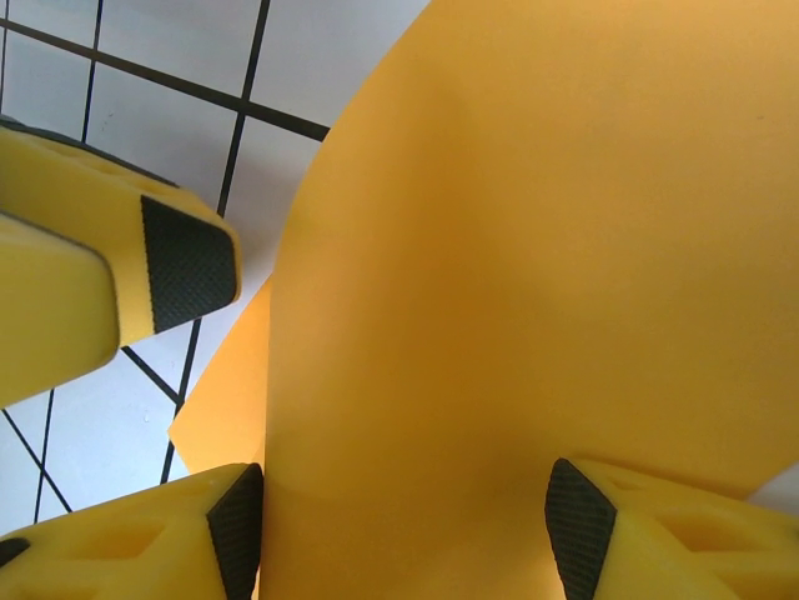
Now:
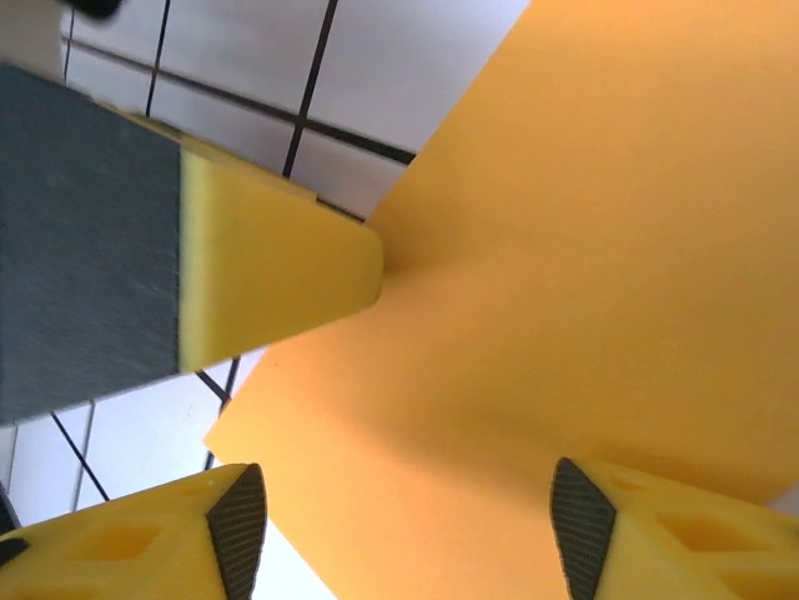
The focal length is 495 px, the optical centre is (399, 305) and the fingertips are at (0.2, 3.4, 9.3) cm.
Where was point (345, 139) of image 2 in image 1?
[288, 125]
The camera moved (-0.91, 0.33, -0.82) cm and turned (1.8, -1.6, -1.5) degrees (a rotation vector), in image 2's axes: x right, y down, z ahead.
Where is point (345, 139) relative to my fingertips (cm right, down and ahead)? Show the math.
Same point in image 1: (288, 125)
Lens distortion: small
With the camera's turn undone = (288, 125) rotated by (-1.8, 1.6, 1.5) degrees = (308, 141)
Shift in x = 308 − 345 = -37 px
Pixels from centre = 308 − 399 = -91 px
Depth = (focal length × move right − pixels from centre × move ahead) / shift = (495 × (-0.91) − (-91) × (-0.82)) / (-37) = (-450.45 − 74.62) / (-37) = -525.07 / (-37) = 14.2 cm
Right of the camera = (x − centre x) × depth / focal length = (345 − 399) × 14.2 / 495 = -1.5 cm
Down from the camera = (y − centre y) × depth / focal length = (139 − 305) × 14.2 / 495 = -4.8 cm
From the fingertips = (right, down, depth) − fingertips = (-1.5, -4.8, 14.2) − (0.2, 3.4, 9.3) = (-1.7, -8.2, 4.9) cm
Between the fingers? no
